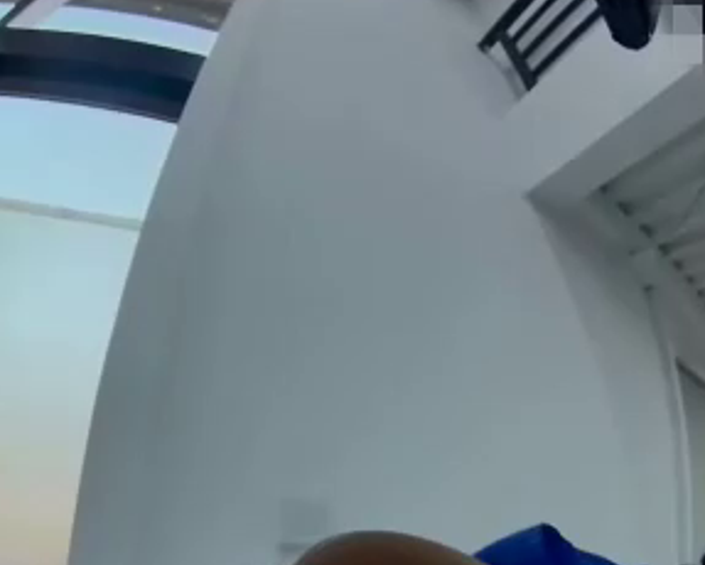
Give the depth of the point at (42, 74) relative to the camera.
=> The camera is separated from the point at (42, 74) by 1041 millimeters.
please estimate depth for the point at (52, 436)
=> From the lens, the point at (52, 436) is about 616 millimeters away.
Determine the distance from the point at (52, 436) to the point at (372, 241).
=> The point at (52, 436) and the point at (372, 241) are 879 millimeters apart.
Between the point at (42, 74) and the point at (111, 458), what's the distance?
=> The real-world distance between the point at (42, 74) and the point at (111, 458) is approximately 1414 millimeters.
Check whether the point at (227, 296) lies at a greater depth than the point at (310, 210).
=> no
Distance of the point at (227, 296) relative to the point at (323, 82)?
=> The distance separating the point at (323, 82) and the point at (227, 296) is roughly 815 millimeters.
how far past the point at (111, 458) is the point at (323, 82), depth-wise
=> The point at (323, 82) is farther from the camera than the point at (111, 458) by 722 millimeters.
